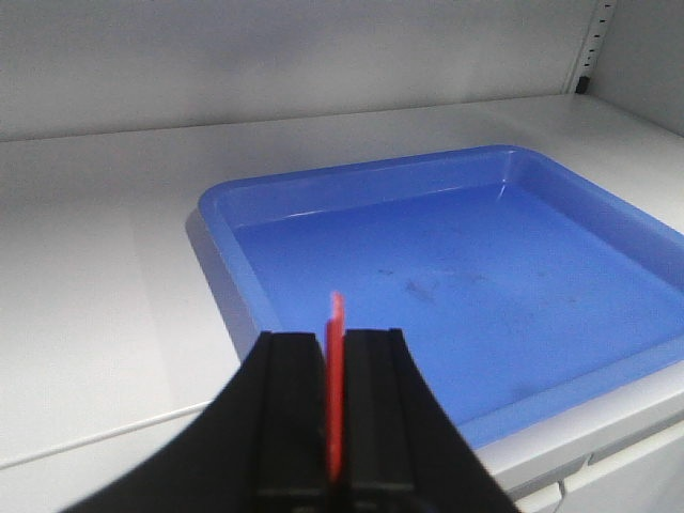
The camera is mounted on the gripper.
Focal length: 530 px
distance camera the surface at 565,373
Maybe 0.309 metres.
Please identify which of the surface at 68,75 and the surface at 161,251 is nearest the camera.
The surface at 161,251, it seems.
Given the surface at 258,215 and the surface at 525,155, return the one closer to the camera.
The surface at 258,215 is closer.
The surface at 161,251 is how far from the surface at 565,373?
Roughly 0.271 metres in a straight line.
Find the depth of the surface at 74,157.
Estimated at 0.476 metres.
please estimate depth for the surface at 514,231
I'd estimate 0.432 metres.
